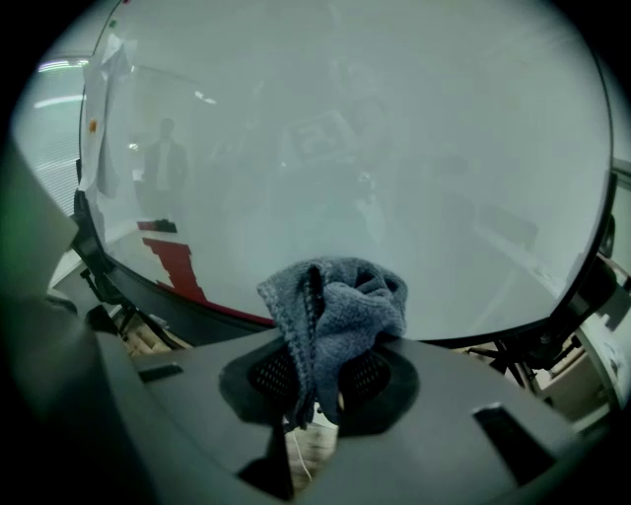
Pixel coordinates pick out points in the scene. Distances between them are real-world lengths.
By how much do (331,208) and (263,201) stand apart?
46 millimetres

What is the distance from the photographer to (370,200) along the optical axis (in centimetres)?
8.2

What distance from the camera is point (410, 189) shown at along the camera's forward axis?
7.6 centimetres

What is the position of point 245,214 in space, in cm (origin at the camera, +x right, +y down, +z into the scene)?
(-5.3, -2.7, 9.8)

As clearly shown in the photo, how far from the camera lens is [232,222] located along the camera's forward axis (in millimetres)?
102

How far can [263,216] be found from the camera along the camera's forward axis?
96 mm

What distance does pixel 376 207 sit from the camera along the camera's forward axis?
0.271 feet

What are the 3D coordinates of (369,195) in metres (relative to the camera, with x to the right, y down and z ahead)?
(0.028, -0.033, 0.081)

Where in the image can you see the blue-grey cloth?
(340, 305)

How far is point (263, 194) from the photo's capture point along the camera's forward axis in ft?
0.301

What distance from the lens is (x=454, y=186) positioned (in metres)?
0.069

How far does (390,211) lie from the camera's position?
8.2cm
